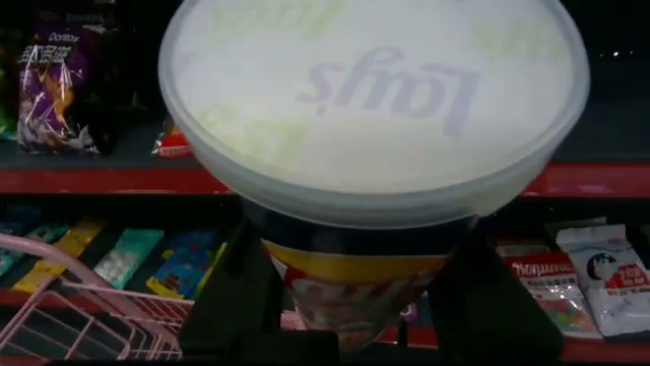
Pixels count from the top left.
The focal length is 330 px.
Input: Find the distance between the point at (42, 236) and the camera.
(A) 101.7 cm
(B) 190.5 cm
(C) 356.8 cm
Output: A
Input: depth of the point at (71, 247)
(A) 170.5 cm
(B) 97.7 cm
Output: B
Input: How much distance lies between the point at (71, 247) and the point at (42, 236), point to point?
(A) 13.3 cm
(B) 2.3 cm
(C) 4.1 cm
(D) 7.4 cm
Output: A
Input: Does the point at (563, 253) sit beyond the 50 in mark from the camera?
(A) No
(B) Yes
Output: A
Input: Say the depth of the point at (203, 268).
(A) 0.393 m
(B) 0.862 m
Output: B
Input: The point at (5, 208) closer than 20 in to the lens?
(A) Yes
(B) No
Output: B
